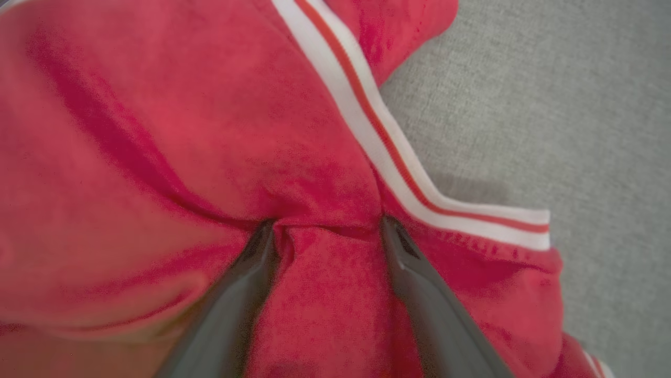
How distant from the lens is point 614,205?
10.5 cm

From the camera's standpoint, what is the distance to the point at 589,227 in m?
0.10

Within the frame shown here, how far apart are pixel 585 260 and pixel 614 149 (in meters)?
0.05

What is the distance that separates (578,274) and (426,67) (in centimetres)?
10.6

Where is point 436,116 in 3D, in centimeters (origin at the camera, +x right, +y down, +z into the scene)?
(4.3, -2.7, 10.7)

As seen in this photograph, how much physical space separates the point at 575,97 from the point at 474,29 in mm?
56

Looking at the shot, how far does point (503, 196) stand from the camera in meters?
0.10

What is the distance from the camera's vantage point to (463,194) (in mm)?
103

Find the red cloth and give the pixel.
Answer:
(172, 132)

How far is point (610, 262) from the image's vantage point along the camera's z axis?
0.10 m

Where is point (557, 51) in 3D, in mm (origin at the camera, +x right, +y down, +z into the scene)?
(105, -61, 115)

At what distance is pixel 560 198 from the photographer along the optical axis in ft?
0.34

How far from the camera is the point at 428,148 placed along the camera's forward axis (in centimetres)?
10.5

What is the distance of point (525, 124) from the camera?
108 millimetres
